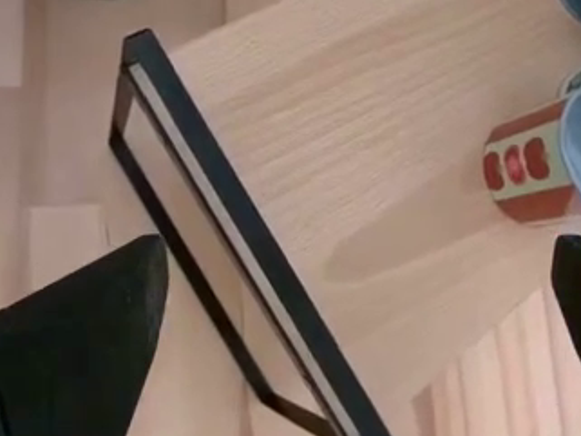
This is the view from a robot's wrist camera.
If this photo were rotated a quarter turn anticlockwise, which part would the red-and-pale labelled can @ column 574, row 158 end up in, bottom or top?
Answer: Top.
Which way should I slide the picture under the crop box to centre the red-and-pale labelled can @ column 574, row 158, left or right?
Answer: Left.
